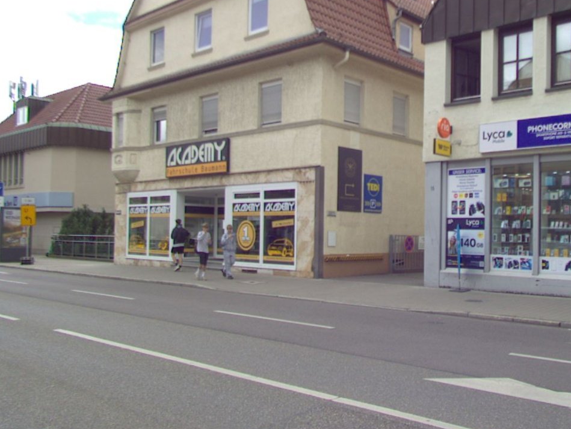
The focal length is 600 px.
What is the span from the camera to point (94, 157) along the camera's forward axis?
4132 cm

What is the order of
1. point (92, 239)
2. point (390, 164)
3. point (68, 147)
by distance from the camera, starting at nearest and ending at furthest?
1. point (390, 164)
2. point (92, 239)
3. point (68, 147)

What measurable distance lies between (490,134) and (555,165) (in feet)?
5.68

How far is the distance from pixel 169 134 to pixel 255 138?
17.4ft

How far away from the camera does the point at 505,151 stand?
1365 cm

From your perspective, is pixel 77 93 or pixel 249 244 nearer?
pixel 249 244

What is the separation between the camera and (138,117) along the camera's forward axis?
2614cm

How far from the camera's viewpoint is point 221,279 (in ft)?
63.0

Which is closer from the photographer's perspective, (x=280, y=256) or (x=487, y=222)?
(x=487, y=222)

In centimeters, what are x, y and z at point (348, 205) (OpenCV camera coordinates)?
(206, -30, 1920)

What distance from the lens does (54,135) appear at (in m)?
40.2

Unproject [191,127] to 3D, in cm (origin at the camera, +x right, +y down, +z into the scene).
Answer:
(-350, -322, 2340)

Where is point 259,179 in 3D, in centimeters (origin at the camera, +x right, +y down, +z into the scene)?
(-82, -113, 2028)

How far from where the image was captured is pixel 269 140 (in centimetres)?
2003

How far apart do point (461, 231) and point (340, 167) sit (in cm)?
532

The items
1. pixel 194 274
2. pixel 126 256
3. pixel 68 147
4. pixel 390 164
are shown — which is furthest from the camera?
pixel 68 147

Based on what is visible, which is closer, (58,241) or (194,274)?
(194,274)

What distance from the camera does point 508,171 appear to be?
14.9 metres

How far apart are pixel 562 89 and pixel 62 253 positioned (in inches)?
1249

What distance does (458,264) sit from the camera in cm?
1479

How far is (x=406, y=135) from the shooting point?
70.6 ft

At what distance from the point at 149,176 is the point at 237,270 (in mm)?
6821

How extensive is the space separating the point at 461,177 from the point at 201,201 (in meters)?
13.9
